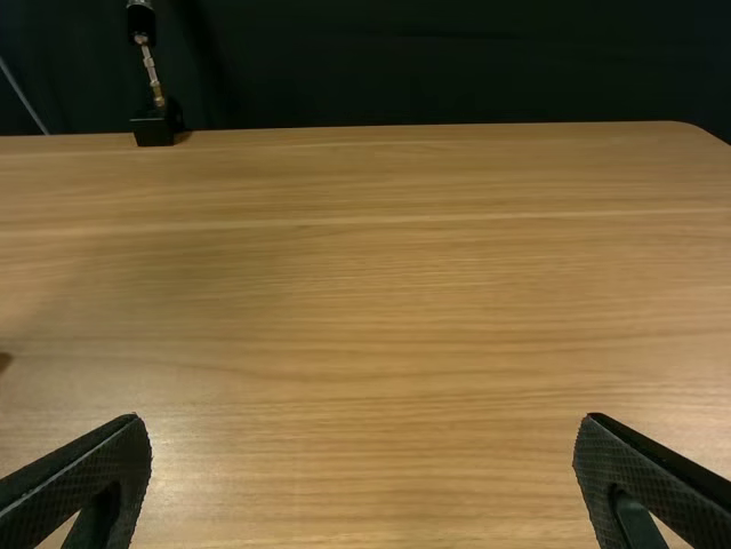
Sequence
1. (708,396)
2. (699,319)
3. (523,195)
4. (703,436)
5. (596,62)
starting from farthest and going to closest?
1. (596,62)
2. (523,195)
3. (699,319)
4. (708,396)
5. (703,436)

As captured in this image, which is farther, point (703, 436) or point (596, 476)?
point (703, 436)

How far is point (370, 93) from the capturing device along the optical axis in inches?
25.28

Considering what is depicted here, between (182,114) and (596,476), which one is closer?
(596,476)

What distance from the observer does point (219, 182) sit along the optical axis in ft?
1.559

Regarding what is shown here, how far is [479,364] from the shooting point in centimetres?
28.1

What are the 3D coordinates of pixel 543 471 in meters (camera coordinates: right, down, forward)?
(0.095, 0.101, 0.226)

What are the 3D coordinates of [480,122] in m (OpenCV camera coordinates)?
(0.182, -0.230, 0.661)

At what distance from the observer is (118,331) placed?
0.307 m

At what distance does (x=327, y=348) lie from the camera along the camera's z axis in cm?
29.2

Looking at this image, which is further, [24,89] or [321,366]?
[24,89]

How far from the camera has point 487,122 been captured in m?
0.660

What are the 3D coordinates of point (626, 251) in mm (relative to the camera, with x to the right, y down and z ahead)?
(229, -22, 376)

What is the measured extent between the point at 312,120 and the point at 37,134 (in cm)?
40.0

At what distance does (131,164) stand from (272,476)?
0.431m

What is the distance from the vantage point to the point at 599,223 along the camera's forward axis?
0.408m

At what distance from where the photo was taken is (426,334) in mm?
302

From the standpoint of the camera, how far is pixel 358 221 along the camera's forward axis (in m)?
0.411

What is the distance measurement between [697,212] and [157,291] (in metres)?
0.496

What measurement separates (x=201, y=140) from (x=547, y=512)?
1.766 ft

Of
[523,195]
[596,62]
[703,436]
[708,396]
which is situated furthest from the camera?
[596,62]

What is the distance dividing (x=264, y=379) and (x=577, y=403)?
0.615 ft

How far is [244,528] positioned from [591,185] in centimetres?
44.9
